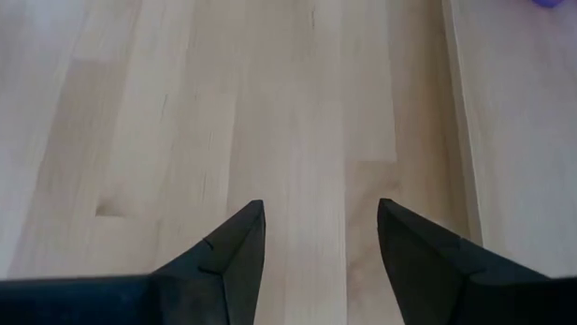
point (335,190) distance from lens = 0.244 m
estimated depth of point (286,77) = 0.271 m
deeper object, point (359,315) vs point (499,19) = Point (499,19)
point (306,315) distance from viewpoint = 0.215 m
